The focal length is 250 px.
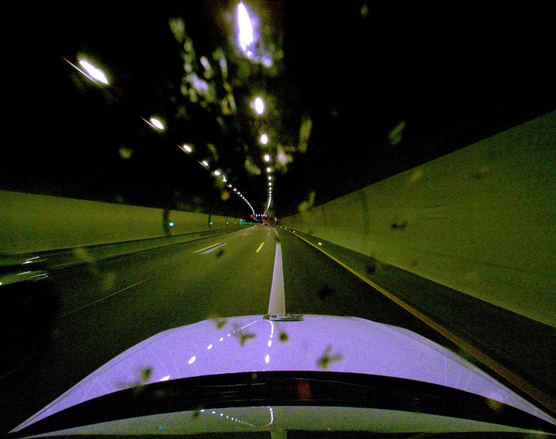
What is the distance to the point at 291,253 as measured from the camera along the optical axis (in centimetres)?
1241

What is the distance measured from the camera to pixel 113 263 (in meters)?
9.47

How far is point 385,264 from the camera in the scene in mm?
8792

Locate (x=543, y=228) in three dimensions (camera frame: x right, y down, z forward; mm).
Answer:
(4047, 141, 3770)

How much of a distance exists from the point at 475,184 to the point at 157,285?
7381 millimetres

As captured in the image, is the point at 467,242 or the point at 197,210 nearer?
the point at 467,242

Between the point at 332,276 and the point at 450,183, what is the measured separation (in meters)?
3.66

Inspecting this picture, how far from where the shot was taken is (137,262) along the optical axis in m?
9.65

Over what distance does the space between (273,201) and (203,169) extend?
38.4 metres

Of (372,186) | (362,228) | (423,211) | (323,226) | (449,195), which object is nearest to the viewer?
(449,195)

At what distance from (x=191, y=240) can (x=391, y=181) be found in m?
16.9

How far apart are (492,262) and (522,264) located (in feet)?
1.85

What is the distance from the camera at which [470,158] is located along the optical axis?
16.2 ft

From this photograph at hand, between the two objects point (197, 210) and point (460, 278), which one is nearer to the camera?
point (460, 278)

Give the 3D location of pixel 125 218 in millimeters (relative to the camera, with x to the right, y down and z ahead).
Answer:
(-12777, -110, 20859)

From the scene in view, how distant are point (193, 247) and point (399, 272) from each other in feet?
39.7

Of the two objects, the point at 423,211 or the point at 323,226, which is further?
the point at 323,226

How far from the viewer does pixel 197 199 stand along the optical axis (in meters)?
36.1

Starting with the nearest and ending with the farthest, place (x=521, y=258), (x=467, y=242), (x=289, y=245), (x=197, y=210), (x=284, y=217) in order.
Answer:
(x=521, y=258) < (x=467, y=242) < (x=289, y=245) < (x=197, y=210) < (x=284, y=217)

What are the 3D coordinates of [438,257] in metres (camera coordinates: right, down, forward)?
(3.98, 0.94, 6.13)

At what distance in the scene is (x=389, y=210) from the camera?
9.01 meters

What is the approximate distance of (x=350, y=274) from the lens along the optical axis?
7245 mm

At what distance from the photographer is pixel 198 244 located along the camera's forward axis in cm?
1735
